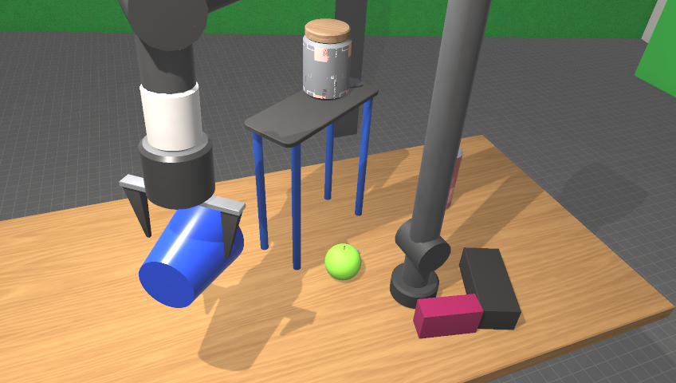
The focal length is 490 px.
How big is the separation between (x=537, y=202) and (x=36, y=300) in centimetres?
93.8

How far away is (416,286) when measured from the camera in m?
0.78

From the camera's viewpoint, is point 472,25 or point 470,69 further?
point 470,69

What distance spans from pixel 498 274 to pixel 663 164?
215.1 cm

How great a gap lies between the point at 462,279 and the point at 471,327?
0.358 ft

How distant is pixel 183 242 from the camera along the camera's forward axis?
516 mm

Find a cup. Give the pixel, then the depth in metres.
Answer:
(187,257), 0.507 metres

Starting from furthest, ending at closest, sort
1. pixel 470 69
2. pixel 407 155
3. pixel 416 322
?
pixel 407 155
pixel 416 322
pixel 470 69

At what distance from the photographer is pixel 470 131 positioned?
262.2 cm

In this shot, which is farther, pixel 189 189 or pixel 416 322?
pixel 416 322

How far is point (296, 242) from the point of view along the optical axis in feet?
2.66

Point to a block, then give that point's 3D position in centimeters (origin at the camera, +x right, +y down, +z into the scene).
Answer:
(447,316), at (16.1, 18.4, 72.7)

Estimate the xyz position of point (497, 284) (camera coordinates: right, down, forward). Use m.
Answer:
(0.252, 0.147, 0.783)

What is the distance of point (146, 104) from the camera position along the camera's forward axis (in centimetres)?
42.3

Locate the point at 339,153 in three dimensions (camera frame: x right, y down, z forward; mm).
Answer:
(10, -184, 2399)

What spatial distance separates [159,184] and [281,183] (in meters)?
0.59

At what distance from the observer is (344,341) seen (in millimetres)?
742

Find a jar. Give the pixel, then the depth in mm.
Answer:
[326,59], 733 mm

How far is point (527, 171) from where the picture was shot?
2.35 metres

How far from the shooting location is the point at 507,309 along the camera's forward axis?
2.444 ft
